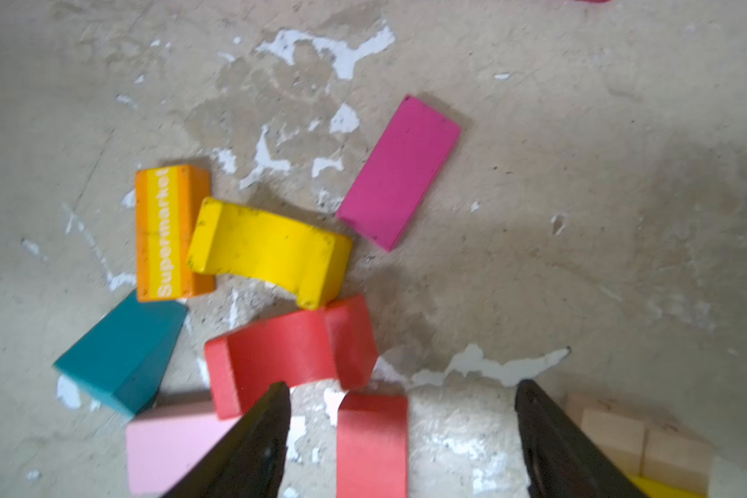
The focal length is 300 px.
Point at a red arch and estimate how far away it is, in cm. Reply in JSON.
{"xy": [292, 356], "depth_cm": 13.1}
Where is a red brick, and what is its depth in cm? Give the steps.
Position in the image: (371, 445)
Edges: (337, 444), (408, 446)
Size in pixels = √((408 - 337)² + (446 - 444)²) = 71 px
Real size ≈ 3.0 cm
Depth = focal length · real size / size in pixels = 300 · 3.0 / 71 = 12.7 cm
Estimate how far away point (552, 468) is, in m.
0.076
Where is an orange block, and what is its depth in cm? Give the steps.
Position in the image: (169, 234)
Edges: (171, 166), (176, 298)
Size in pixels = √((176 - 171)² + (298 - 166)²) = 132 px
Real size ≈ 5.8 cm
Depth = focal length · real size / size in pixels = 300 · 5.8 / 132 = 13.2 cm
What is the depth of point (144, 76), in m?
0.161
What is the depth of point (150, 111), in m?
0.160
